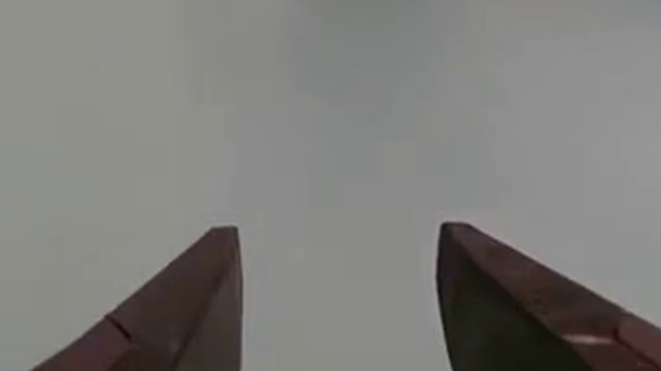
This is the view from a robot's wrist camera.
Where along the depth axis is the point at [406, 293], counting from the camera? 23.3 cm
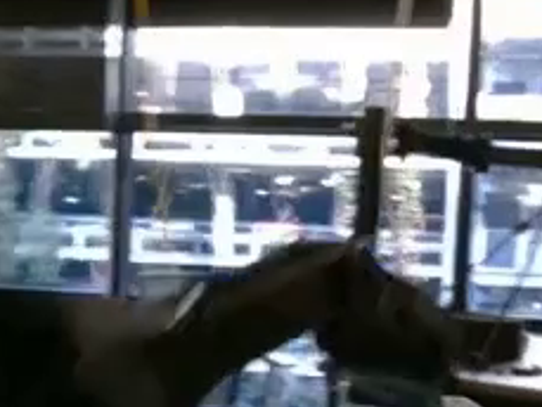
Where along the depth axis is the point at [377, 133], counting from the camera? 118.5 cm
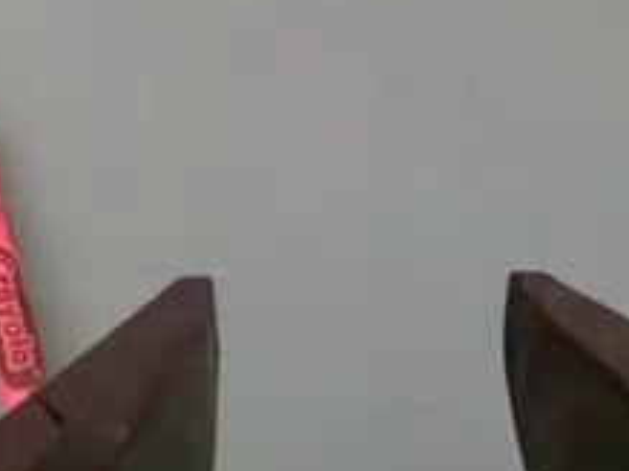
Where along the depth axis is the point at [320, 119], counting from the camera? 18.5 cm
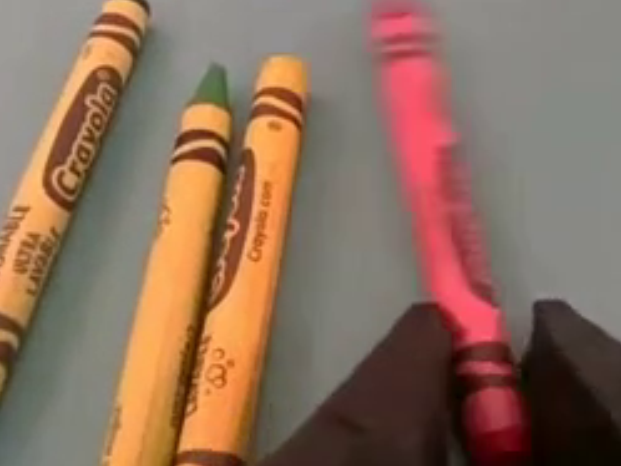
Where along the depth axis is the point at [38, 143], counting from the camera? 13.1 cm
